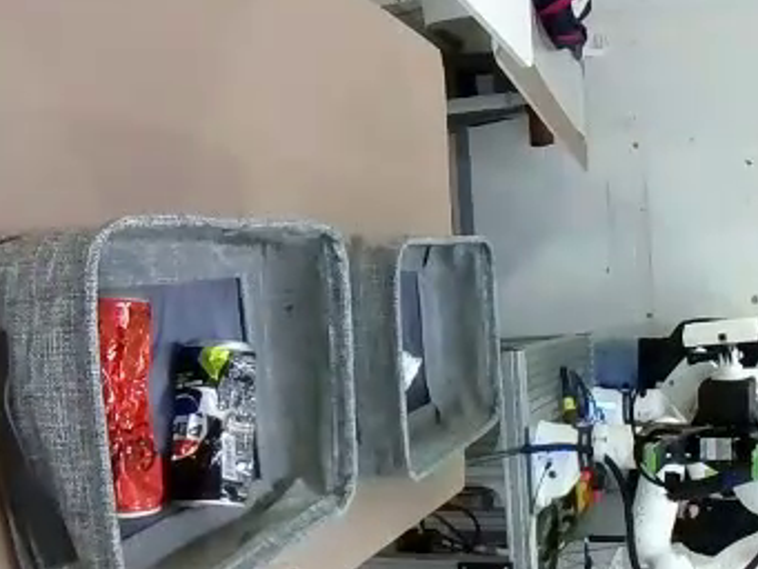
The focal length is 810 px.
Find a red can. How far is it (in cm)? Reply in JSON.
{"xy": [123, 318], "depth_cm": 42.1}
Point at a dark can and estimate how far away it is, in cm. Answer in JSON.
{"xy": [212, 470], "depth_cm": 50.6}
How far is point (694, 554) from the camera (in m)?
1.92
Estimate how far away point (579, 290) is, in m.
3.66
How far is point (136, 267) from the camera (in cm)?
47.6
